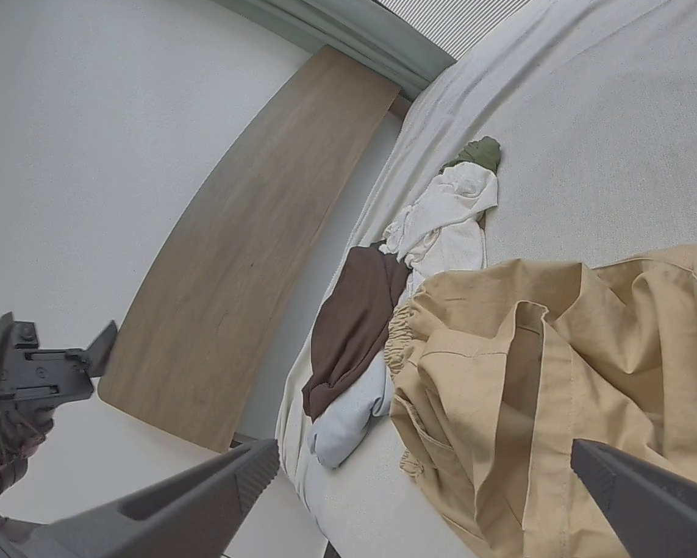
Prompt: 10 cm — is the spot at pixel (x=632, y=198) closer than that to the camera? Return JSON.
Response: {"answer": false}

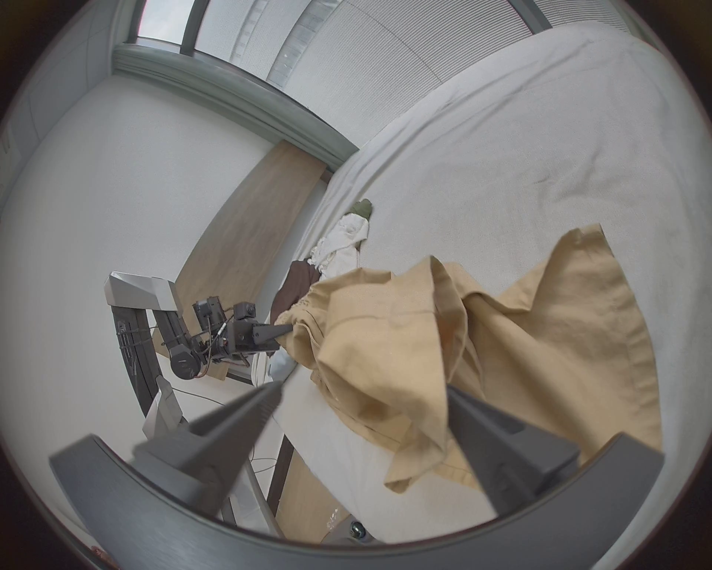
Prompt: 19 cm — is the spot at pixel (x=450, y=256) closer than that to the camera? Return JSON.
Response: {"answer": false}

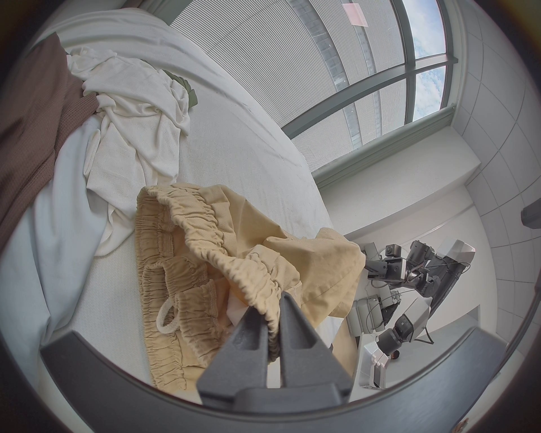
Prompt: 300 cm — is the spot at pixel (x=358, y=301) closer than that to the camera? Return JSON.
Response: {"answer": true}

